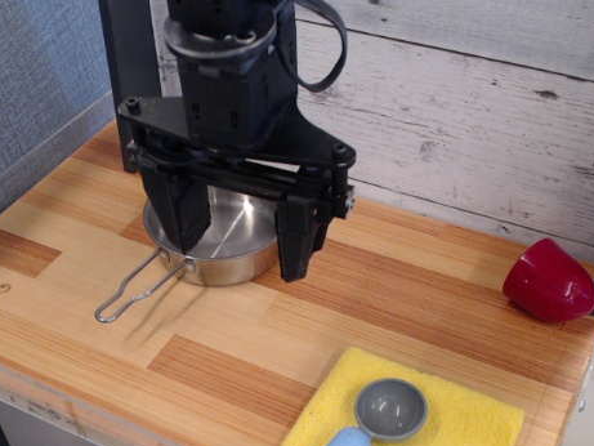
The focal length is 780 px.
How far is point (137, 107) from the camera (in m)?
0.321
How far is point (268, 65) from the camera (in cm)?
28.7
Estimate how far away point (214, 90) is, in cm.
28.2
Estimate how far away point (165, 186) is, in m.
0.327
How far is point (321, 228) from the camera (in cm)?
34.2
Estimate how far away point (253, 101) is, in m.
0.283
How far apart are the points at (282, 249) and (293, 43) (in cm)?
8.1
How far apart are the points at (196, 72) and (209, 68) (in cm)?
0.6
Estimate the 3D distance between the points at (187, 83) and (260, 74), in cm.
2.7
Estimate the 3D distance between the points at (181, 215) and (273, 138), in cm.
6.3
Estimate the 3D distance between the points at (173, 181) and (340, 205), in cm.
7.3
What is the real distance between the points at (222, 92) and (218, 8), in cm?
3.3
